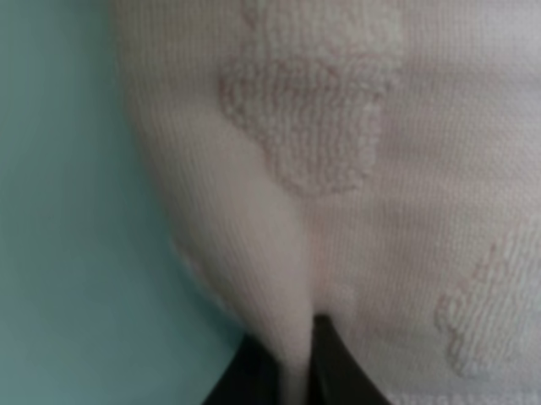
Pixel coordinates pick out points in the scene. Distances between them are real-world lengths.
What's the distance between the spot at x=412, y=253 and the spot at x=101, y=356? Roughly is fine. approx. 7 centimeters
What's the depth to the spot at x=415, y=166? Roughly is fine. approx. 10 centimeters
what depth is the spot at x=412, y=253 at
Roughly is fine. approx. 10 centimeters
How far into the scene is the spot at x=525, y=29, counting from the camera? Roughly is fine. approx. 9 centimeters
Next, the distance between the spot at x=27, y=199 and the spot at x=415, y=166. Roughly is fine. approx. 8 centimeters
What depth would a depth sensor at the camera report for the spot at x=193, y=194? Roughly is fine. approx. 9 centimeters
Tell me if the spot at x=101, y=356 is beyond 20 centimeters from the camera. Write 1 for yes and 0 for no. 0
